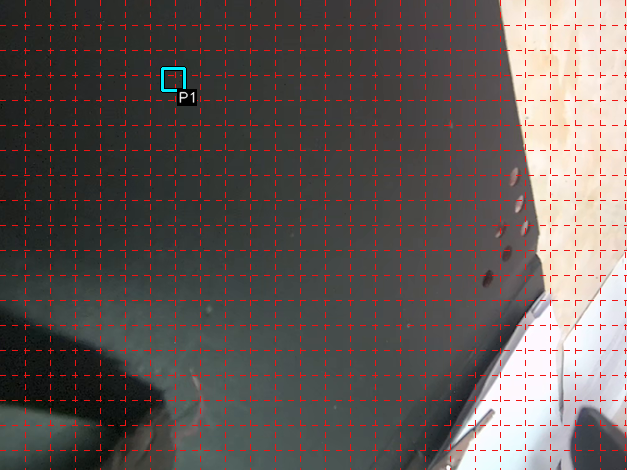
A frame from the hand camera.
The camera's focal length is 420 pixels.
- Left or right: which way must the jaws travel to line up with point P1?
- left
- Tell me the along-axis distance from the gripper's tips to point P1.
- 1.5 centimetres
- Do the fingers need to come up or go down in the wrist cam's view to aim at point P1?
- up
